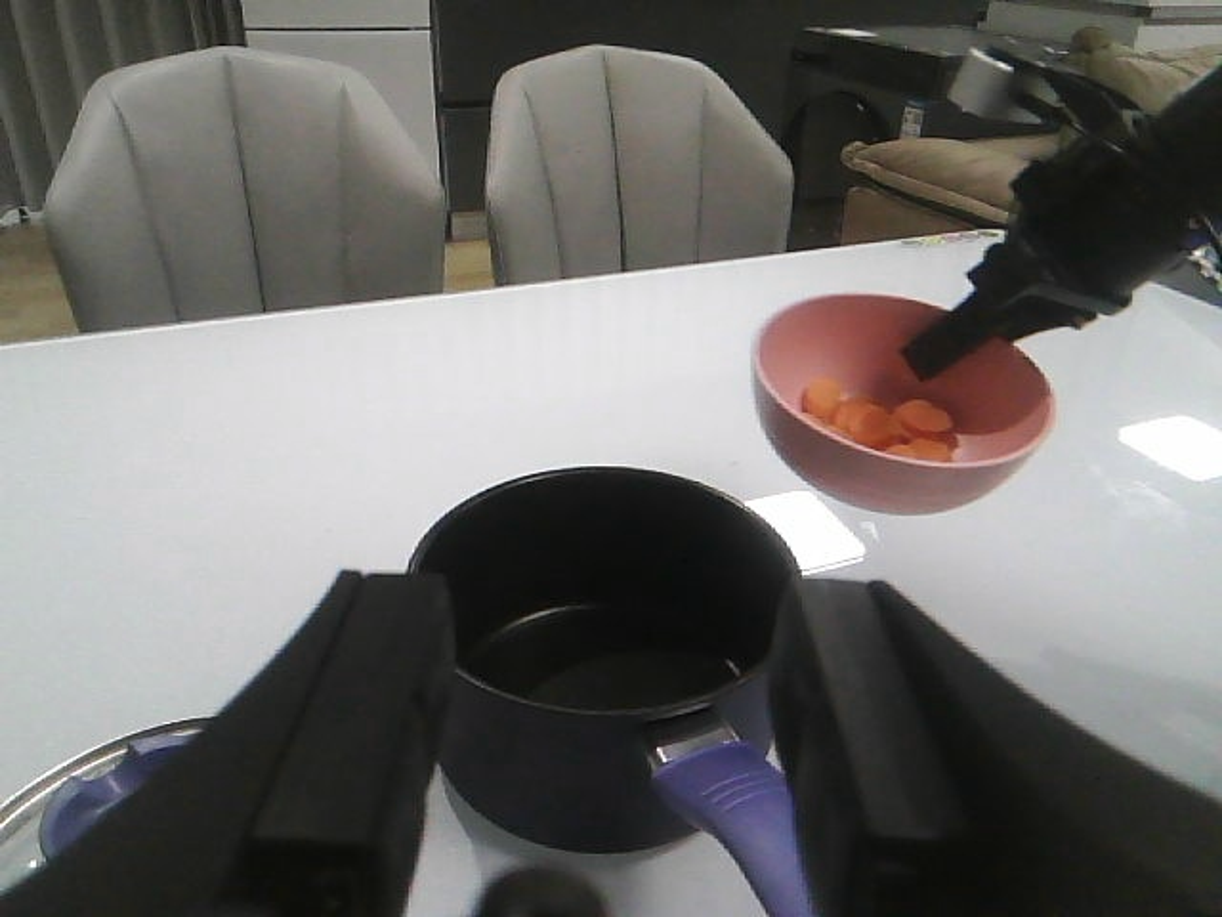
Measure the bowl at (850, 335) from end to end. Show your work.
True size ≈ 12.5 cm
Edge pixels: (757, 404), (1053, 404)
Apparent size = 1053 − 757 = 296 px
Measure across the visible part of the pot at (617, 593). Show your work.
True size ≈ 17.4 cm
Edge pixels: (600, 469), (613, 850)
Apparent size = √((613 − 600)² + (850 − 469)²) = 381 px
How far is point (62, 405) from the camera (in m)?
0.708
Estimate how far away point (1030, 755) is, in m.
0.076
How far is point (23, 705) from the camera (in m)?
0.446
